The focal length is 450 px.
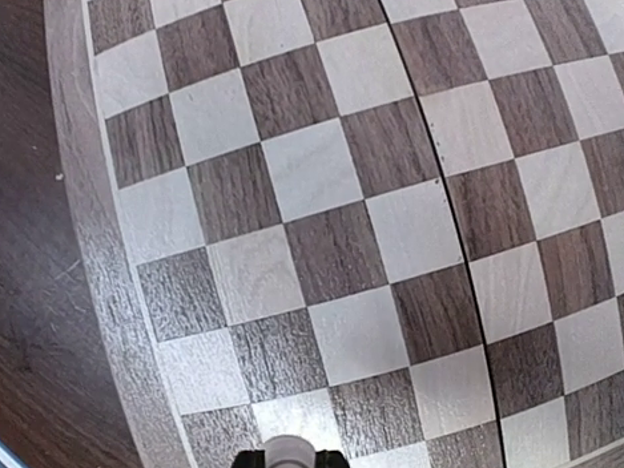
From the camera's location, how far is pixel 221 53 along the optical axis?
0.16 meters

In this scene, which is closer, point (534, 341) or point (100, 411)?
point (534, 341)

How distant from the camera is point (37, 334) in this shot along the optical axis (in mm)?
194

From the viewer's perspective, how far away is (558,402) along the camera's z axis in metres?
0.15

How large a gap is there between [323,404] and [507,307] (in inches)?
2.94

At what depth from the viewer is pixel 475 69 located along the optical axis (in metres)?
0.15

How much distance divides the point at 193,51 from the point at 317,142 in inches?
2.44

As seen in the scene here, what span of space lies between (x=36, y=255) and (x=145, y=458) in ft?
0.36

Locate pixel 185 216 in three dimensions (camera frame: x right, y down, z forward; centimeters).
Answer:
(-4.6, -0.7, 16.2)

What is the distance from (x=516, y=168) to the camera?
151 millimetres

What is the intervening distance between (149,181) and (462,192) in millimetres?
115

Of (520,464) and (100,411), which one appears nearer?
(520,464)

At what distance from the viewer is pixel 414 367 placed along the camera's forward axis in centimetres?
15.4

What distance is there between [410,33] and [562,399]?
0.491ft

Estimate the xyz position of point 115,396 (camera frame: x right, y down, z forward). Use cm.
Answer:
(-9.2, 7.7, 18.9)

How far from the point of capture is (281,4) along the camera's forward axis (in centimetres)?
15.9

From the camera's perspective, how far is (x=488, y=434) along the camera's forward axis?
150 millimetres

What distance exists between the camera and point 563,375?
0.15 meters

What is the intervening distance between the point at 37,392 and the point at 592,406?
257 millimetres

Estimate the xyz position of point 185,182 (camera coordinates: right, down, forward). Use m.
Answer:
(-0.047, -0.019, 0.162)

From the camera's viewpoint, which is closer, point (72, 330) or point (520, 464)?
point (520, 464)
